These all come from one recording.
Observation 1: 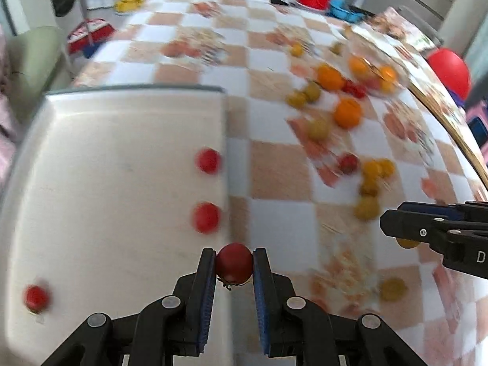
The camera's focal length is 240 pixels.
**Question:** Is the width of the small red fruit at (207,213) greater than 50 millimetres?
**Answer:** no

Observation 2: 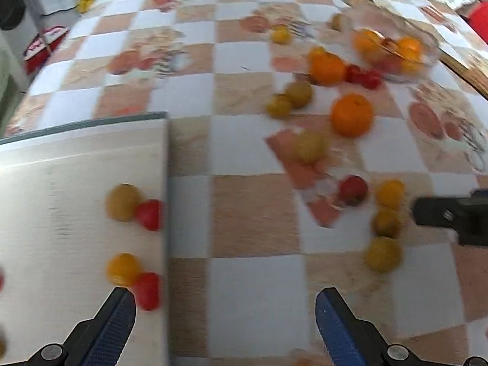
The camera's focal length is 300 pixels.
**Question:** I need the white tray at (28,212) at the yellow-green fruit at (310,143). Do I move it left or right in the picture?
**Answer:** right

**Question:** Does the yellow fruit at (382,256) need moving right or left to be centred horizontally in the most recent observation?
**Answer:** left

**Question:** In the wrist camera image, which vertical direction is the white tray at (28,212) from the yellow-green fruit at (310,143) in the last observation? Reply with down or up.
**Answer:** down

